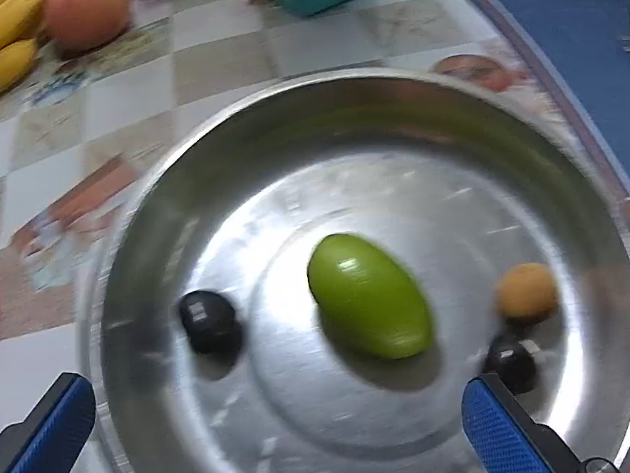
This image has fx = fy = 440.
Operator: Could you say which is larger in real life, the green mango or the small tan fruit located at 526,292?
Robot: green mango
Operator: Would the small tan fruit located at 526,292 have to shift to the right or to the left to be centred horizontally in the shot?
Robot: left
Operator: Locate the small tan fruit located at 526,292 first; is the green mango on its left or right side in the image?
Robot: left
